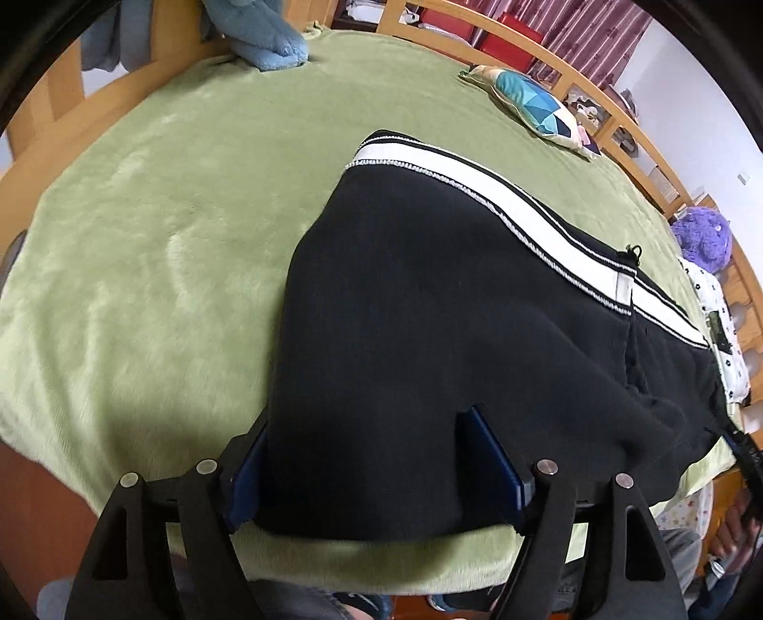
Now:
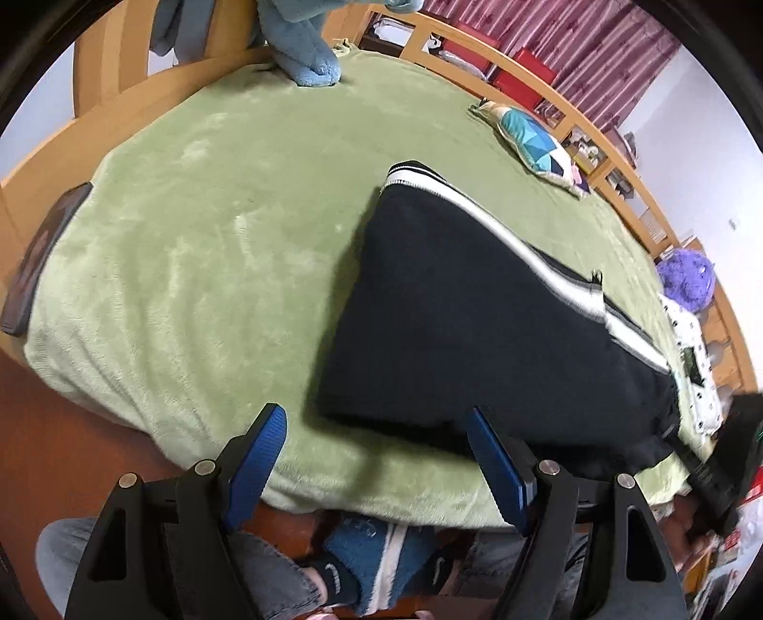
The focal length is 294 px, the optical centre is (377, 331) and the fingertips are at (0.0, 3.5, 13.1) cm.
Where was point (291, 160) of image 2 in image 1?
[244, 155]
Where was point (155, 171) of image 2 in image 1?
[83, 202]
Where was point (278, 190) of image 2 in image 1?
[225, 193]
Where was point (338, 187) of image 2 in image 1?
[302, 177]
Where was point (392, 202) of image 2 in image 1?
[359, 183]
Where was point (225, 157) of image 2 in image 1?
[164, 166]
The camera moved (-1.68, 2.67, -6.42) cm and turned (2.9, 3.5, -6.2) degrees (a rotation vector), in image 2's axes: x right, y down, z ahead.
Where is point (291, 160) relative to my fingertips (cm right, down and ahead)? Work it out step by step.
Same point in image 1: (244, 155)
Lens distortion: too large to triangulate
Estimated depth ≈ 25.2 cm
Right of the camera ≈ -8.7 cm
Down from the camera ≈ -17.3 cm
Offset = (right, down, depth) - fingertips = (-8.7, -17.3, 25.2) - (0.0, 3.5, 13.1) = (-8.7, -20.8, 12.1) cm
If I closed now, would that point be between the fingertips? no
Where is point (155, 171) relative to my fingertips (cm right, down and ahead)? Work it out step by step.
Same point in image 1: (83, 202)
Lens distortion: too large to triangulate
Estimated depth ≈ 17.5 cm
Right of the camera ≈ -19.8 cm
Down from the camera ≈ -14.2 cm
Offset = (right, down, depth) - fingertips = (-19.8, -14.2, 17.5) - (0.0, 3.5, 13.1) = (-19.8, -17.7, 4.4) cm
If I closed now, would that point be between the fingertips? no
